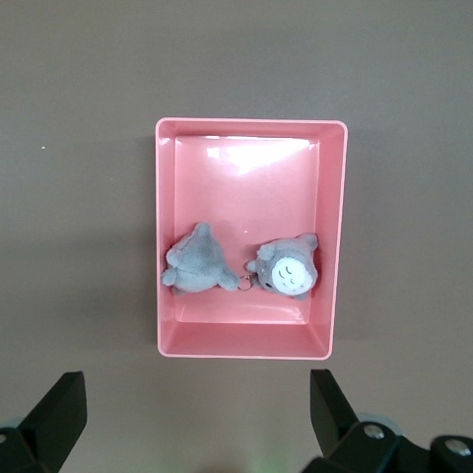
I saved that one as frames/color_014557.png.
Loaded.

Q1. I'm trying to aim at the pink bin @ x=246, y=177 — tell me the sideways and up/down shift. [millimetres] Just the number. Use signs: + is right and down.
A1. [49, -102]

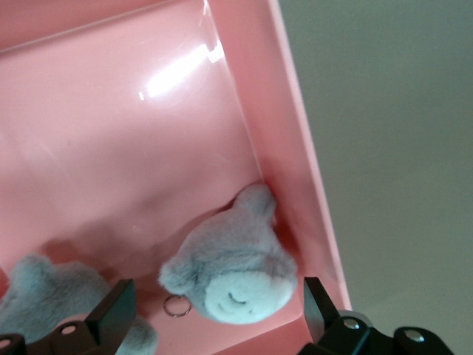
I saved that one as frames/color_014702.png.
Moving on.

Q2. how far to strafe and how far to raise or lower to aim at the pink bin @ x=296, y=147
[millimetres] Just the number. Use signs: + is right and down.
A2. [45, -77]

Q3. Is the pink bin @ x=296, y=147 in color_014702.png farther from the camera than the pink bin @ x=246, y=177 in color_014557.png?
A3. no

